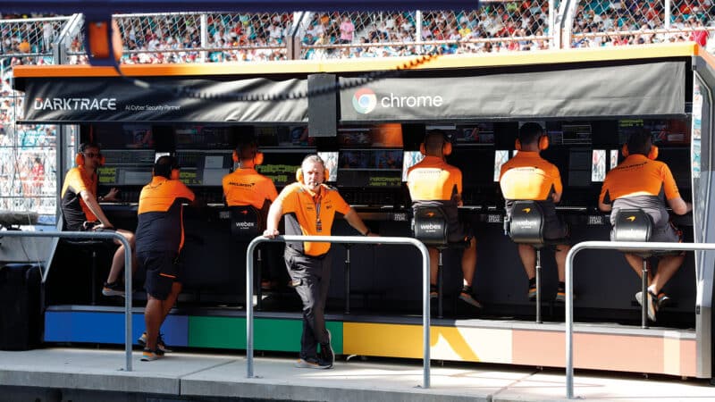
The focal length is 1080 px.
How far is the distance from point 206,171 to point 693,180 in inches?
178

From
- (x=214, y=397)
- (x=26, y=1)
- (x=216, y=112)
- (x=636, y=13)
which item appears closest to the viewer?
(x=26, y=1)

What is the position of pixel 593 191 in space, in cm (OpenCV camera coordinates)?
(196, -8, 900)

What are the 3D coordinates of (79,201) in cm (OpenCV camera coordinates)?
(-236, 0, 916)

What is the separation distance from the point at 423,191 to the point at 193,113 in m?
1.92

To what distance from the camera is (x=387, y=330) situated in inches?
318

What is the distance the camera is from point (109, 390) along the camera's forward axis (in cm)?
748

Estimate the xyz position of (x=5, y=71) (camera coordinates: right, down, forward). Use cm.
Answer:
(-332, -123, 1022)

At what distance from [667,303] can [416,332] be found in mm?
1849

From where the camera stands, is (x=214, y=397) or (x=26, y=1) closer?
(x=26, y=1)

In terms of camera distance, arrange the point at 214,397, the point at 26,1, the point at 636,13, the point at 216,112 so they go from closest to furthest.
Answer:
the point at 26,1 < the point at 214,397 < the point at 216,112 < the point at 636,13

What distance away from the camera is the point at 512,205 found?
320 inches

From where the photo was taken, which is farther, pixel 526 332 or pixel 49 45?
pixel 49 45

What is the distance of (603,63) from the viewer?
7492mm

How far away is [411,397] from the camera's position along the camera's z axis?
677 cm

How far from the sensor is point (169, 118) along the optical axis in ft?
28.2

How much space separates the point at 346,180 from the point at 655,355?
136 inches

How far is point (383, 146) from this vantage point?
32.0 feet

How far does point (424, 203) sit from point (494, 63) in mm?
1226

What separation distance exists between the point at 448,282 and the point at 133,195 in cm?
316

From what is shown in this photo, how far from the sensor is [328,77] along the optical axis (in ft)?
26.9

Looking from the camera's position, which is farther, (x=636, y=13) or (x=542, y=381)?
(x=636, y=13)

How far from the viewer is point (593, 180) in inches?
356
